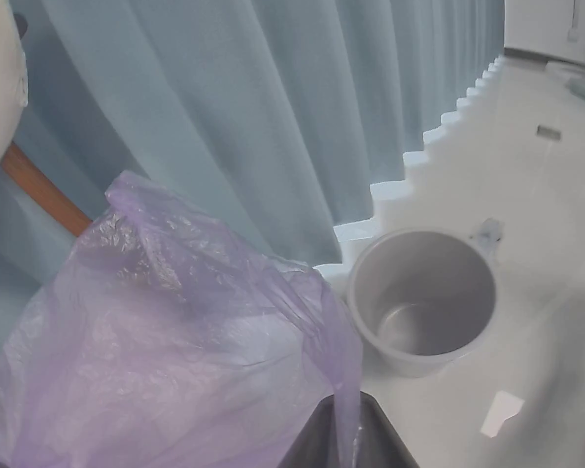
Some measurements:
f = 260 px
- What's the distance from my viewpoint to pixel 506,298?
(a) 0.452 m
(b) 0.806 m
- (a) 0.452 m
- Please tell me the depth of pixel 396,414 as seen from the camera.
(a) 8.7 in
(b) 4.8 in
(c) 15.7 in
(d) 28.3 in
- (c) 15.7 in
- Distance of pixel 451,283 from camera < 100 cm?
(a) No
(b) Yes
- (b) Yes
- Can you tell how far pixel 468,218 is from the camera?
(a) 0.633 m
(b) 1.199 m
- (a) 0.633 m
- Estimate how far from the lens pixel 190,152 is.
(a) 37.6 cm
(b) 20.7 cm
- (a) 37.6 cm
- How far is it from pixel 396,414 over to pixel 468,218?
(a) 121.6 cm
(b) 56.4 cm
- (b) 56.4 cm
